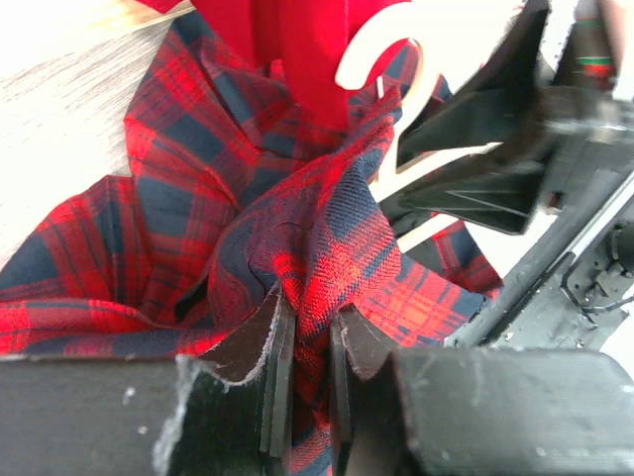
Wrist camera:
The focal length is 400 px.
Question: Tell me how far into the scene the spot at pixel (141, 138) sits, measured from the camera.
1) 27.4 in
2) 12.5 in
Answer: 2

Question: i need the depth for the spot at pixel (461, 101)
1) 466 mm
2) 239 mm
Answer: 2

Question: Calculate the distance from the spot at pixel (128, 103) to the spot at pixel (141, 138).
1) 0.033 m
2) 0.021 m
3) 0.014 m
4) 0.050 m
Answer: 4

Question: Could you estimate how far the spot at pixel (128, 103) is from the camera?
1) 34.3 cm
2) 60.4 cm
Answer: 1

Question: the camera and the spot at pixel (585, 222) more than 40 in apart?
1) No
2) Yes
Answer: 1

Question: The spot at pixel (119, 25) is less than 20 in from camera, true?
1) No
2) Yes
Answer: 2

